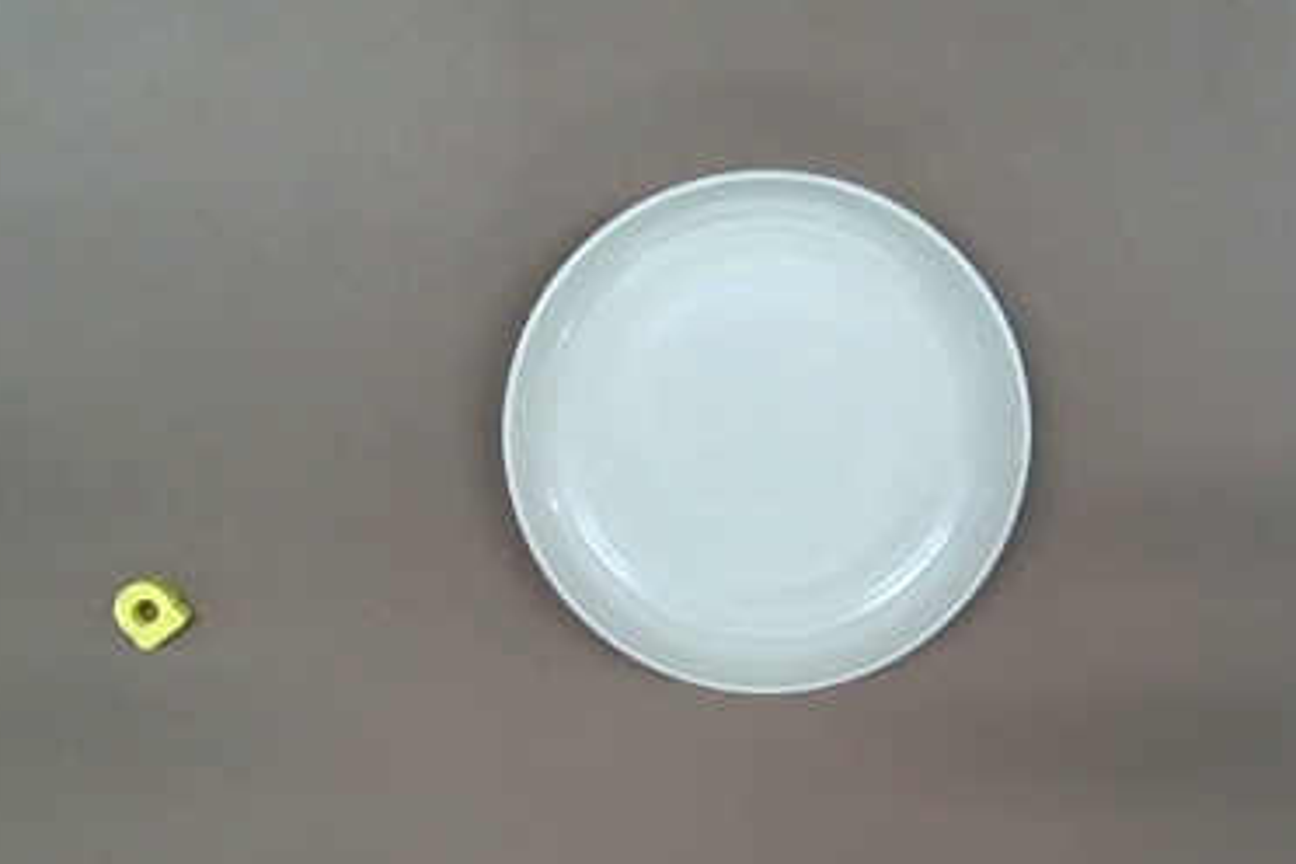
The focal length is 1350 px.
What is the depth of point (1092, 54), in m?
0.492
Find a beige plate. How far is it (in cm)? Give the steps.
Location: (768, 433)
Edge pixels: (499, 433), (1032, 433)
Size in the image = 1032 - 499 = 533 px
True size ~ 20.0 cm
Distance = focal length * true size / size in the image = 1350 * 20.0 / 533 = 50.7 cm
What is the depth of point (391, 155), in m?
0.501
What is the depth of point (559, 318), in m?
0.501
